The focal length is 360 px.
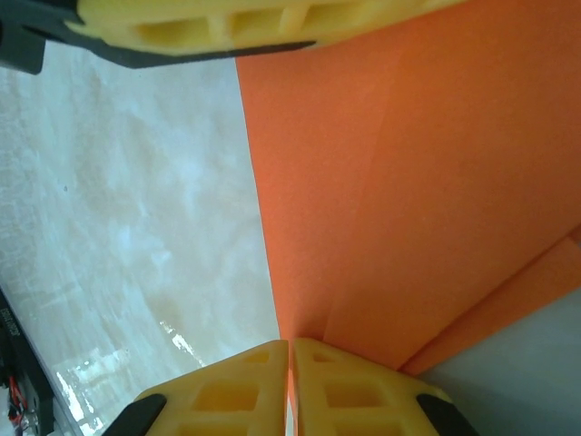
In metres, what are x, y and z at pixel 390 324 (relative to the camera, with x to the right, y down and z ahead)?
(0.021, 0.021, 0.073)

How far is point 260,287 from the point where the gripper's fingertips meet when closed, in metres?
0.021

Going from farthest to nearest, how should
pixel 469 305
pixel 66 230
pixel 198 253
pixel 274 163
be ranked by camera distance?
pixel 66 230
pixel 198 253
pixel 274 163
pixel 469 305

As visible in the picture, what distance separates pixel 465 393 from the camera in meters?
0.067

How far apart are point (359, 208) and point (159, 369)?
0.125m

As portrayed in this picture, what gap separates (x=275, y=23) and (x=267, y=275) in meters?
0.065

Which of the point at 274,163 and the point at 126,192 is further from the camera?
the point at 126,192

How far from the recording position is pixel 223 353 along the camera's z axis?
0.118 m

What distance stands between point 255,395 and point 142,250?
0.312 feet

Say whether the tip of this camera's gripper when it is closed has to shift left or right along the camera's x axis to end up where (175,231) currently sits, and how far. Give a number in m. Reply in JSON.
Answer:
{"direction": "left", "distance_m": 0.041}

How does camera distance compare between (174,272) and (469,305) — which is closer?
(469,305)

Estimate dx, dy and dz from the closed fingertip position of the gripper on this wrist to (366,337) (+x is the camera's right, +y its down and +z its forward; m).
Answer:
(0.016, -0.010, -0.015)

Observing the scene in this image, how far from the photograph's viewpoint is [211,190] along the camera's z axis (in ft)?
0.354

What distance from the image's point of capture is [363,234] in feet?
0.235

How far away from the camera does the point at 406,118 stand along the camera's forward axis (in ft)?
0.202

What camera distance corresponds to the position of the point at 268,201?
0.288 ft

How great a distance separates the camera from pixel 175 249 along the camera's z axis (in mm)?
127

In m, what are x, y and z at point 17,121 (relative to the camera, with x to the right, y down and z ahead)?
(-0.176, -0.065, 0.227)

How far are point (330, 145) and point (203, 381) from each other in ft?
0.173

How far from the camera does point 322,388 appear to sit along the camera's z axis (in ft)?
0.217

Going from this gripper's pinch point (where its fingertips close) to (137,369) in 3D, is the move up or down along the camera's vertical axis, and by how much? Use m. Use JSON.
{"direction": "down", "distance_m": 0.034}

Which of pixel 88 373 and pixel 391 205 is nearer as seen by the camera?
pixel 391 205

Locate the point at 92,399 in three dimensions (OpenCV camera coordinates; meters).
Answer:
(-0.124, 0.111, 0.220)

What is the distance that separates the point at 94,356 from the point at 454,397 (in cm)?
20.3

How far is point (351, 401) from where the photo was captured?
0.233 feet

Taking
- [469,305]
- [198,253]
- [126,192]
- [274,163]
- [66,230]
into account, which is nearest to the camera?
[469,305]

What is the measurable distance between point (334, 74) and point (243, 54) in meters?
0.018
